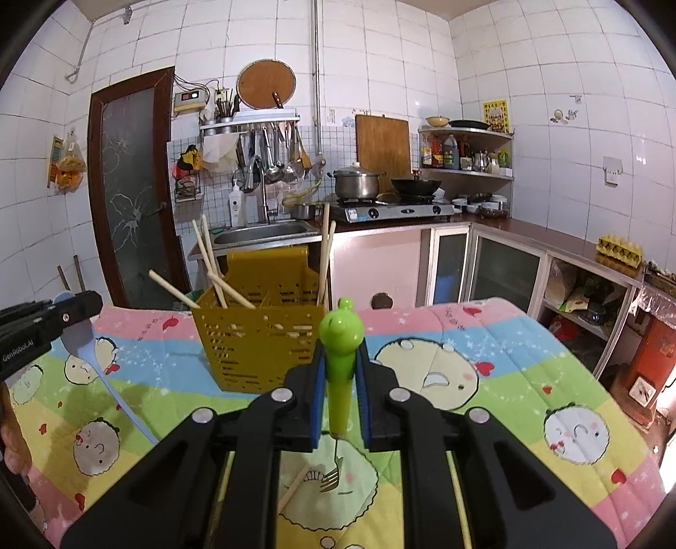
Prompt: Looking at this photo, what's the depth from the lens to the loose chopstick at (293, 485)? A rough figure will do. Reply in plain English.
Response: 18 cm.

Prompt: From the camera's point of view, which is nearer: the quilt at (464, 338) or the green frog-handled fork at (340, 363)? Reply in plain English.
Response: The green frog-handled fork, by the look of it.

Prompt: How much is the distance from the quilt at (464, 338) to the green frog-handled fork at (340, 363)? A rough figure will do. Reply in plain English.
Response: That's roughly 34 cm.

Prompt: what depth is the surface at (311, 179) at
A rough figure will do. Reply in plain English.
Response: It's 154 cm away.

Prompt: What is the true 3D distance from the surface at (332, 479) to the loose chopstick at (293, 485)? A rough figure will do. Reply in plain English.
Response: Around 4 cm.

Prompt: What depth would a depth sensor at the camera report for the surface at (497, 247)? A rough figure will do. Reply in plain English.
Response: It's about 128 cm away.

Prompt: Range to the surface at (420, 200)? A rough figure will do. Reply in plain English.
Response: 146 cm, roughly.

